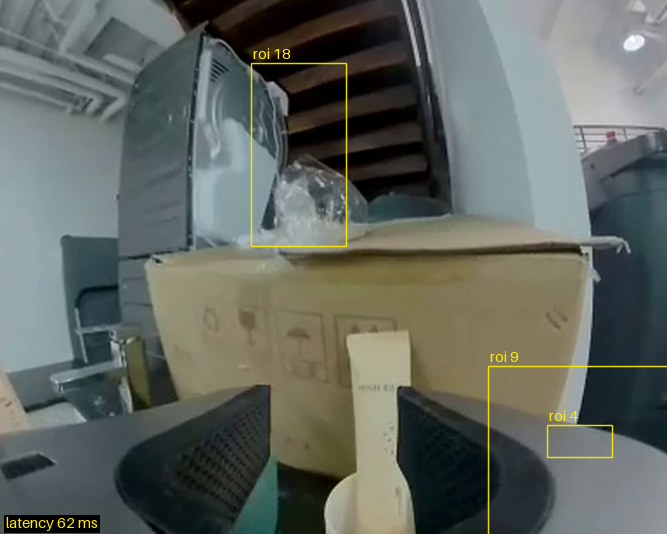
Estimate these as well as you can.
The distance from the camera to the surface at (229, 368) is 11.4 inches.
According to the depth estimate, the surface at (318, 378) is 9.1 inches from the camera.
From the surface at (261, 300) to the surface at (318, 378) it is 3.5 inches.
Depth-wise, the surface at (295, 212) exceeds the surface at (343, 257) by 7.6 inches.
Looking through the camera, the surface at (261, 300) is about 9.5 inches away.
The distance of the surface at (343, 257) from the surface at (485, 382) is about 5.7 inches.
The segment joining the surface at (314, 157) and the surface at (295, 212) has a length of 69.1 inches.
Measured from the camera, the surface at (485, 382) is 6.8 inches away.
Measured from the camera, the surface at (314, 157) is 77.0 inches away.
